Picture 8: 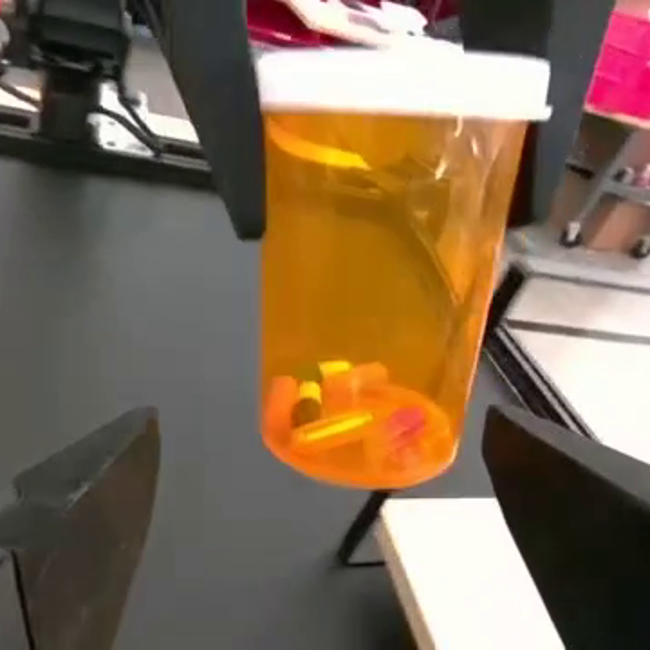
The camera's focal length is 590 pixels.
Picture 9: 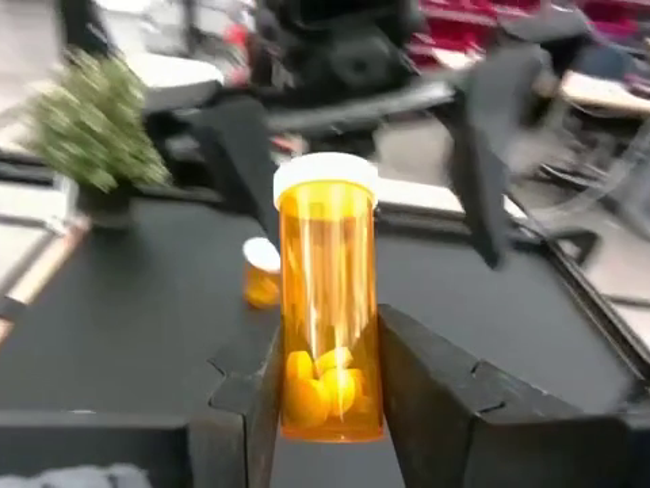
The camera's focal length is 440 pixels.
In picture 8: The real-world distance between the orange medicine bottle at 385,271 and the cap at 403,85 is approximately 1 inch.
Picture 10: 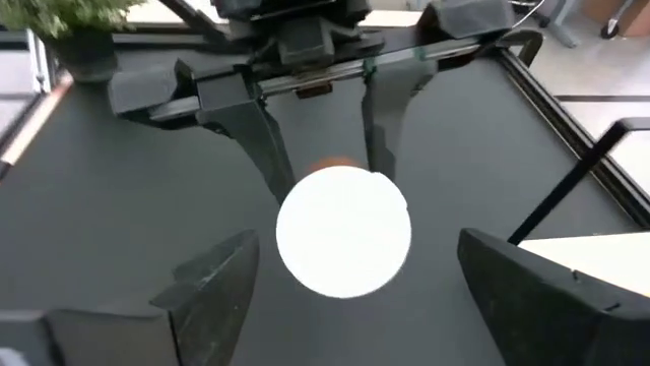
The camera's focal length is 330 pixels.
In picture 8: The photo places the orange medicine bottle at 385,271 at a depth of 3 inches.
